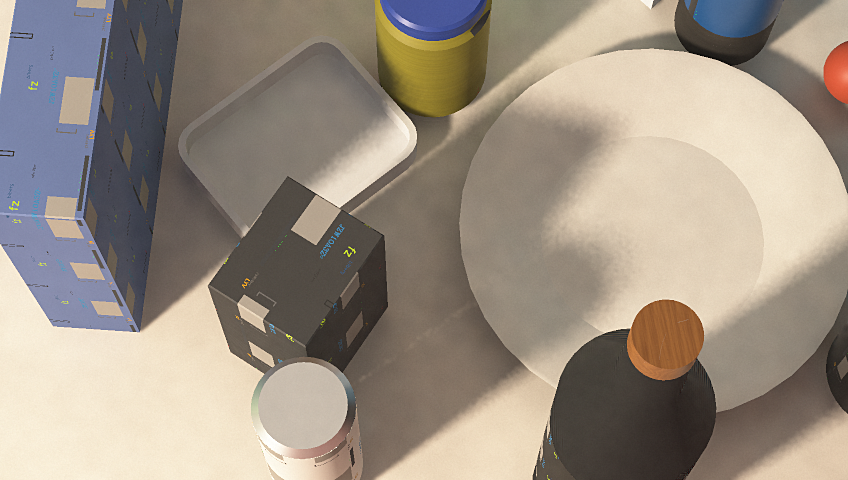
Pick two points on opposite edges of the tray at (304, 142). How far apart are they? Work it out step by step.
True size ≈ 12.4 cm
Edge pixels: (216, 206), (381, 87)
Apparent size = √((381 - 216)² + (206 - 87)²) = 203 px
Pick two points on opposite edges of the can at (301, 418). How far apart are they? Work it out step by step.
True size ≈ 5.3 cm
Edge pixels: (252, 418), (357, 418)
Apparent size = 357 - 252 = 105 px
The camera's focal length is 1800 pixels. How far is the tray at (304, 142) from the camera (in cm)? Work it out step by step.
Distance from the camera = focal length · true size / apparent size = 1800 · 12.4 / 203 = 110.0 cm
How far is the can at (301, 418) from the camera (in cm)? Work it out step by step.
Distance from the camera = focal length · true size / apparent size = 1800 · 5.3 / 105 = 90.9 cm
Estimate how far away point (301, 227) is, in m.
0.945
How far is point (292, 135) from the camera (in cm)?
109.4
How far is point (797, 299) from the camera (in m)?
1.048
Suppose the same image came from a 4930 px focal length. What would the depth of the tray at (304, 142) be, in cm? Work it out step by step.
Distance from the camera = focal length · true size / apparent size = 4930 · 12.4 / 203 = 301.1 cm
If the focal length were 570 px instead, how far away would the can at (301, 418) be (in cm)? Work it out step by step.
Distance from the camera = focal length · true size / apparent size = 570 · 5.3 / 105 = 28.8 cm
